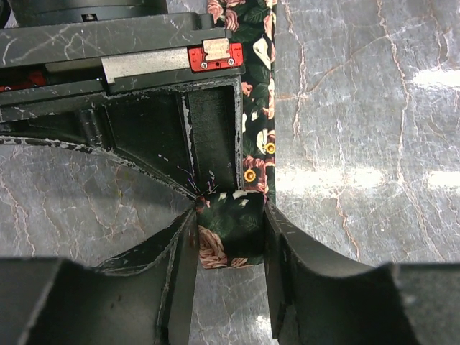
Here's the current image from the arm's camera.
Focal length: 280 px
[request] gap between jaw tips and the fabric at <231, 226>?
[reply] 1.7 centimetres
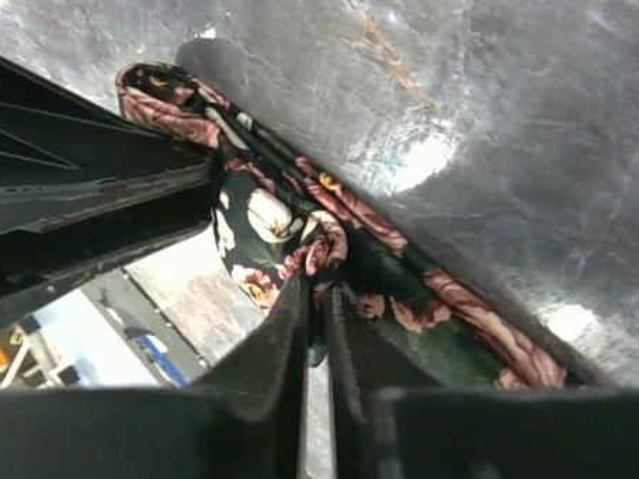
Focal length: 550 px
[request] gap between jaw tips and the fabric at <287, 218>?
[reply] 2.2 centimetres
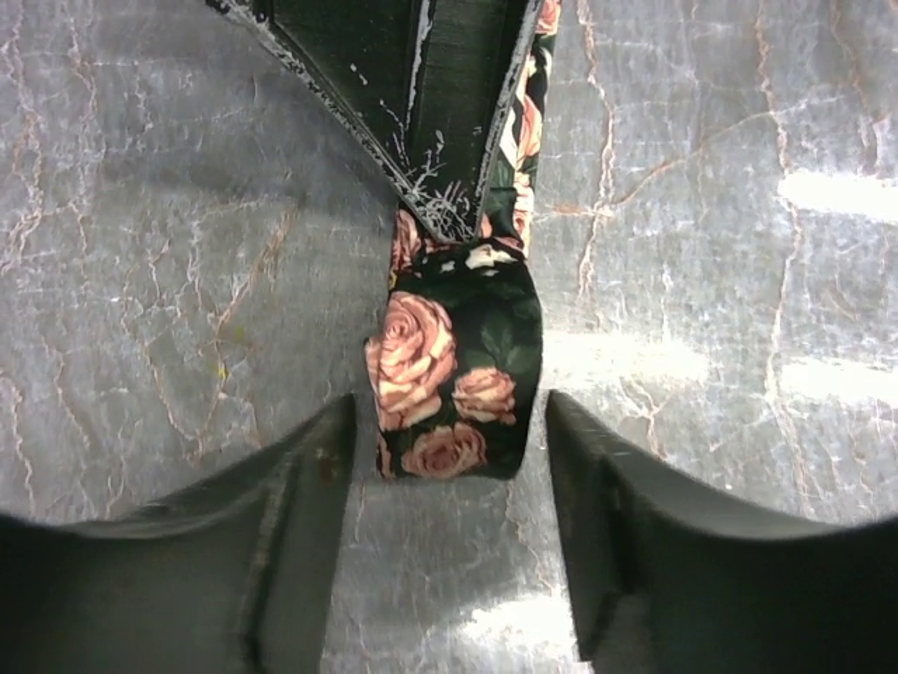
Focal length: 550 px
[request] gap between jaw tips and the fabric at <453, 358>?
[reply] 1.8 centimetres
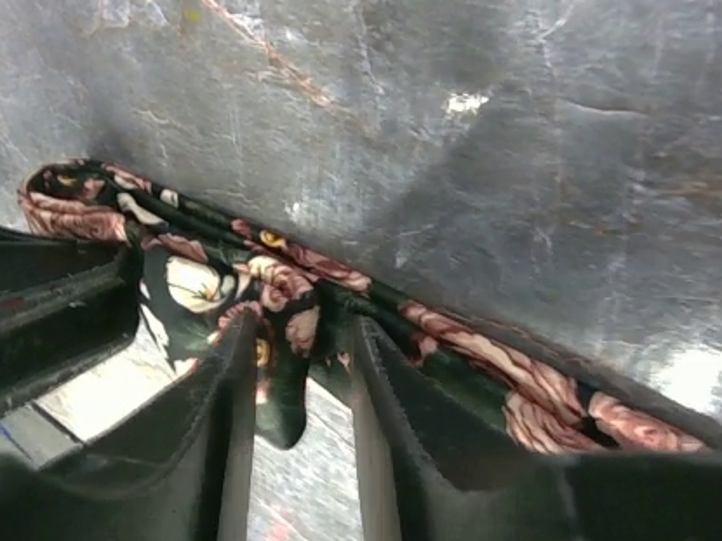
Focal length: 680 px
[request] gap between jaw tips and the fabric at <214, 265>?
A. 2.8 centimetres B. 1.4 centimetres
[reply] A.
